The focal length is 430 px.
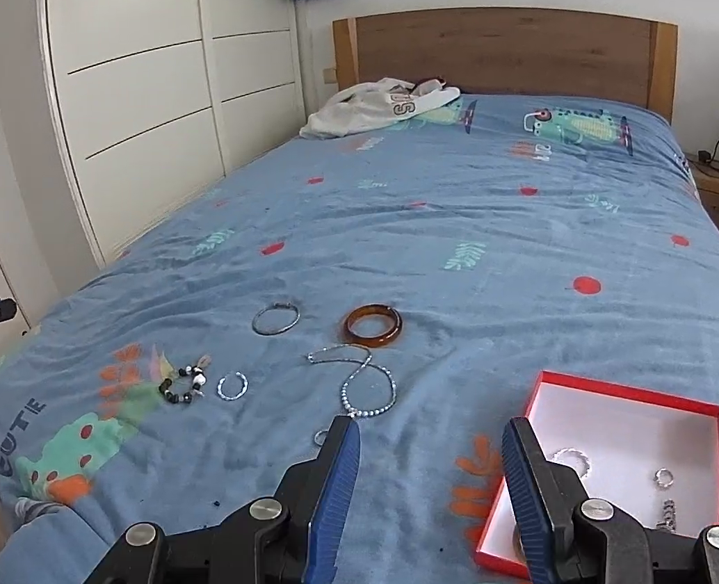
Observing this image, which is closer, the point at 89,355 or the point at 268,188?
the point at 89,355

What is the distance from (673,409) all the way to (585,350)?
0.142 m

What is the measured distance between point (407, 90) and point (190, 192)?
3.114 ft

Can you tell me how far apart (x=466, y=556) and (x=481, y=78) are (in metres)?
1.854

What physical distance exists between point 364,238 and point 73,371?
575 mm

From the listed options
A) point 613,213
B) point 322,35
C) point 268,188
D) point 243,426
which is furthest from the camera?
point 322,35

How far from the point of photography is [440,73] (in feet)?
5.731

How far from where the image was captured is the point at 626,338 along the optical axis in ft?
1.502

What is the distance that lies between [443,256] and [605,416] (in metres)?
0.388

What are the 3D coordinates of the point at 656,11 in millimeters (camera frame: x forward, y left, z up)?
(1169, -1150, 1212)

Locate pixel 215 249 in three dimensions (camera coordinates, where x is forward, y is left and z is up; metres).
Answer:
(0.837, 0.294, 0.088)

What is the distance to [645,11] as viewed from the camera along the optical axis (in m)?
1.196

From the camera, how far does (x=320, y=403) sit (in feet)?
1.519

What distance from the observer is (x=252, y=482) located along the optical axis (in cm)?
39.4

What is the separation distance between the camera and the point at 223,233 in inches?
35.65

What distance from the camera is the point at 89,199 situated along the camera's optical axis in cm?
120.3

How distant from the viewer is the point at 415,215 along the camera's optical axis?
83.7 centimetres

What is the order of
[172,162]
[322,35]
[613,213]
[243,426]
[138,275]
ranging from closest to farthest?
[243,426], [613,213], [138,275], [172,162], [322,35]

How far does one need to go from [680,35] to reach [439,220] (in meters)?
1.523

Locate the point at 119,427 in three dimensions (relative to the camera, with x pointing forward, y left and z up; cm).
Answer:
(48.3, 32.4, -16.9)

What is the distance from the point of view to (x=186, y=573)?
6.7cm

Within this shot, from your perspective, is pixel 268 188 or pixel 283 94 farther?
pixel 283 94
